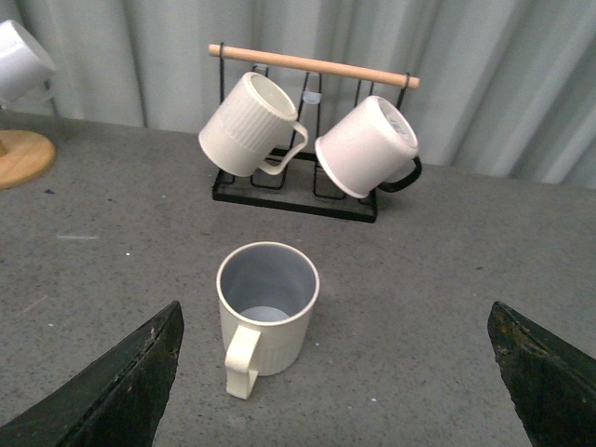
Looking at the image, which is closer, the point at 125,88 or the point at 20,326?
the point at 20,326

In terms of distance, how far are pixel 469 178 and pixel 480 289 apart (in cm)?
25.3

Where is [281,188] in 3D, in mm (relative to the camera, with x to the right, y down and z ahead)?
(-24, -56, 529)

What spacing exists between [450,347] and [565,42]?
44.9 cm

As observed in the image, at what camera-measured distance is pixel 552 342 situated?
3.16 inches

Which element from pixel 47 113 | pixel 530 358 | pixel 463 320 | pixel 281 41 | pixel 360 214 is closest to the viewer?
pixel 530 358

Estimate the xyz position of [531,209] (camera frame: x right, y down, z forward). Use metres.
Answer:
(0.366, -0.028, 0.579)

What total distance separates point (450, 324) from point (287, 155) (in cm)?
27.1

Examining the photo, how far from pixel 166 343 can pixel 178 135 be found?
0.569m

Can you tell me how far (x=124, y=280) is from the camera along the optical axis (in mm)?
387

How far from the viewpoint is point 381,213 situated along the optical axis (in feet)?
1.714

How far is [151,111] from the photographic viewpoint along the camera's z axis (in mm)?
602

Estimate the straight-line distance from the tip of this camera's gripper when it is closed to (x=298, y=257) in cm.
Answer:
21.9

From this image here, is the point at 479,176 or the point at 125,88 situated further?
the point at 479,176

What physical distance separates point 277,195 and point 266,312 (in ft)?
0.629

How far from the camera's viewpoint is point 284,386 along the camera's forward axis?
1.083 ft

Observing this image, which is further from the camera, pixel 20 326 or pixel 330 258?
pixel 330 258

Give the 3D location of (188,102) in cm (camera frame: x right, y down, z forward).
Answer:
(-17.4, -19.7, 58.3)

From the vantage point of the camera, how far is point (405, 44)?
52.3 centimetres

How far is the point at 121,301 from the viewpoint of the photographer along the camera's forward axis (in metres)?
0.369

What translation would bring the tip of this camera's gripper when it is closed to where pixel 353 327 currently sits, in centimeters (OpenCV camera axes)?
(4.9, 8.0, 28.2)

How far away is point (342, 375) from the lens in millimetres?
344

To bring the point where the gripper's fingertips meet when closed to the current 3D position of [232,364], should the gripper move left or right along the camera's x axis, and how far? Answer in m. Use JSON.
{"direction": "left", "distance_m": 0.055}

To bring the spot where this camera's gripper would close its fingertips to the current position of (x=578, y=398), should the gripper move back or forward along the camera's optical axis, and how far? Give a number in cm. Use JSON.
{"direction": "back", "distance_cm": 2.9}

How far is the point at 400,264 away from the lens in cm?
45.4

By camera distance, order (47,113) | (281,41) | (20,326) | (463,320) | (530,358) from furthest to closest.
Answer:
(47,113) → (281,41) → (463,320) → (20,326) → (530,358)

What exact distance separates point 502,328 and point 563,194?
673 millimetres
